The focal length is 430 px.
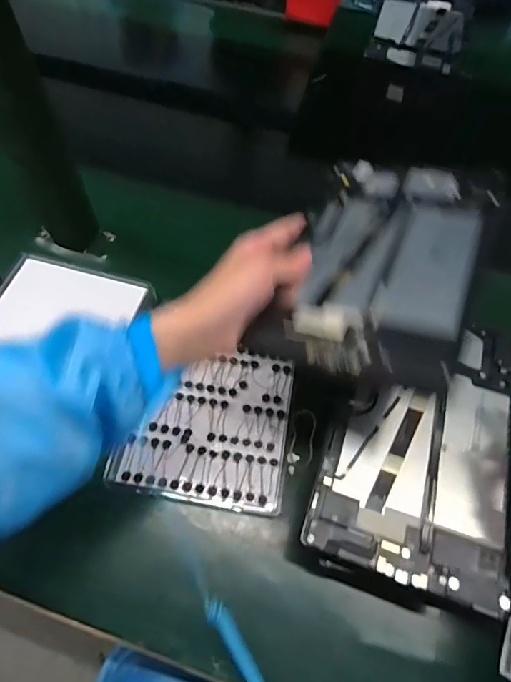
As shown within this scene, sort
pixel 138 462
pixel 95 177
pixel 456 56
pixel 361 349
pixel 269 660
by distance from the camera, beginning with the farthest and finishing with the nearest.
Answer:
pixel 95 177
pixel 456 56
pixel 138 462
pixel 269 660
pixel 361 349

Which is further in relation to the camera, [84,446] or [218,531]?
[218,531]

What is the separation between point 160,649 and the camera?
0.366m

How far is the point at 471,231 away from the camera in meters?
0.338

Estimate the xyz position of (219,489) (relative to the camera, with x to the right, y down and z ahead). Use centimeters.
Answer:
(-3.4, 14.0, 41.4)

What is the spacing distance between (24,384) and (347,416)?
0.816 ft

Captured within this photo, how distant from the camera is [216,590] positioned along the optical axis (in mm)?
380

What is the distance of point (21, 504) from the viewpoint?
0.296 meters

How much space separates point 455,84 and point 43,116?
1.830ft

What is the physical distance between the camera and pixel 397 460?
36.0 centimetres

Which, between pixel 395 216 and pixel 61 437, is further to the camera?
pixel 395 216

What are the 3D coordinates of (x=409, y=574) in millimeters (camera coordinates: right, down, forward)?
(111, 168, 317)

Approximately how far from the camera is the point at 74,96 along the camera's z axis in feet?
2.403

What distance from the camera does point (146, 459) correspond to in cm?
42.5

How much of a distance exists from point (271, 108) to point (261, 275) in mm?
764

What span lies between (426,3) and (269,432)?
76.2cm

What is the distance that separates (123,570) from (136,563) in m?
0.012

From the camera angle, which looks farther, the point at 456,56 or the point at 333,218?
the point at 456,56

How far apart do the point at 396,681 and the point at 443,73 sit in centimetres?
73.2

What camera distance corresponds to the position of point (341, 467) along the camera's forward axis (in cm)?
35.8

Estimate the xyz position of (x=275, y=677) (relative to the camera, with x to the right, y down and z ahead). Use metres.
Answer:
(0.016, 0.268, 0.354)

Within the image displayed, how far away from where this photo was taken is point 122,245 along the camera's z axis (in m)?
0.905

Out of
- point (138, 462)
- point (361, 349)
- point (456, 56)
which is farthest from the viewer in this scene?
point (456, 56)
